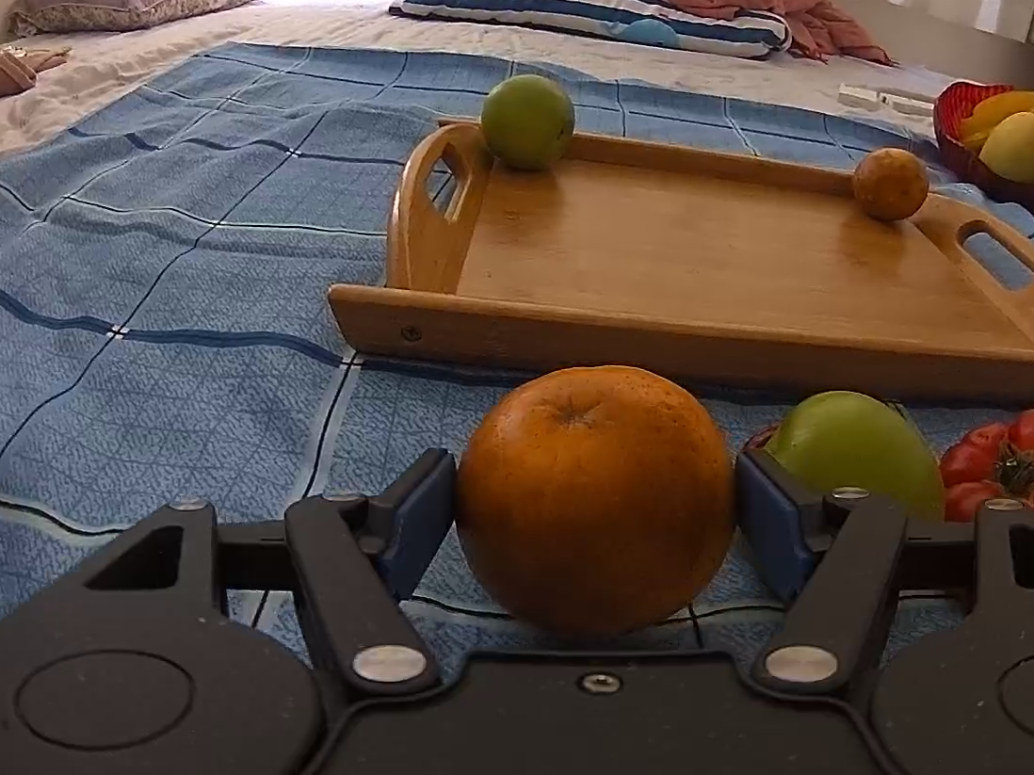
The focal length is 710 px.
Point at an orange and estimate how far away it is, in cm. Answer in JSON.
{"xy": [594, 485], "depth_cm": 12.3}
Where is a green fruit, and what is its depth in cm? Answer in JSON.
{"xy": [840, 438], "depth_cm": 16.5}
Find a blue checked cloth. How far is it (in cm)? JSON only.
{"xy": [103, 331], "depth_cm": 23.3}
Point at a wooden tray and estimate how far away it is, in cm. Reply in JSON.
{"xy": [688, 264], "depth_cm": 34.8}
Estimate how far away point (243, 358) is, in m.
0.232
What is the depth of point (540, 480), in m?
0.124
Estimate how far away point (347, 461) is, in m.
0.197
